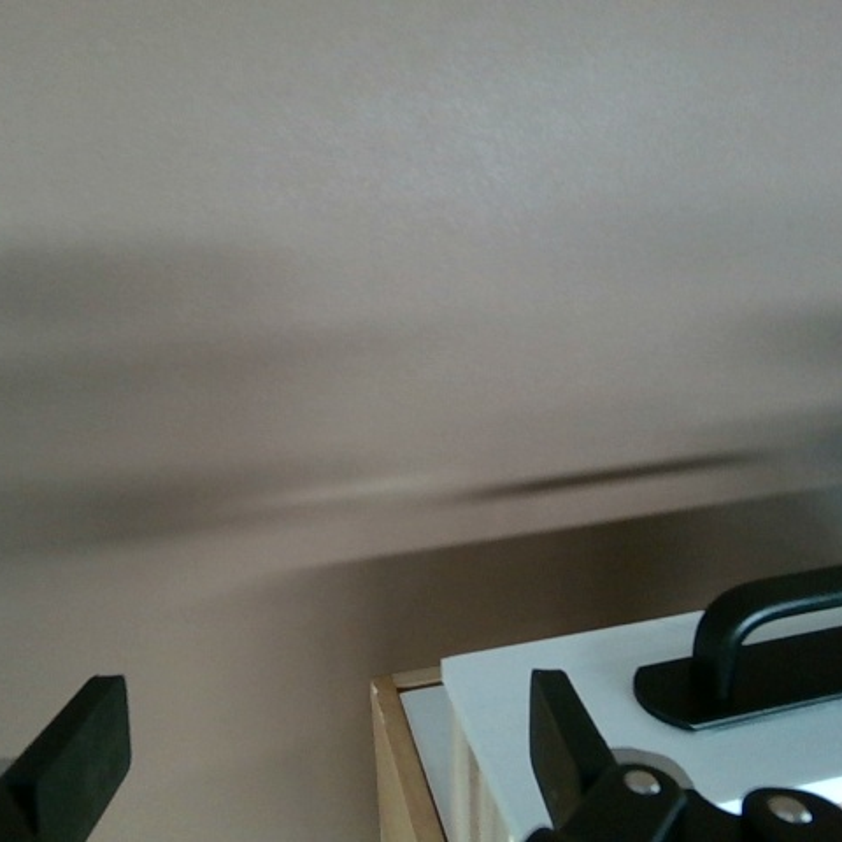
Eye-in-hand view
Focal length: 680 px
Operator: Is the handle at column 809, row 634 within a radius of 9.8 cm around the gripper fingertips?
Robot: no
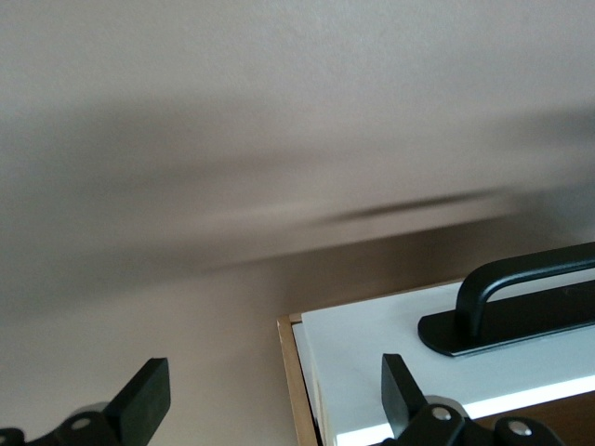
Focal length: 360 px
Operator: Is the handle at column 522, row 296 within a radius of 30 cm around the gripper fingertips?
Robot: yes
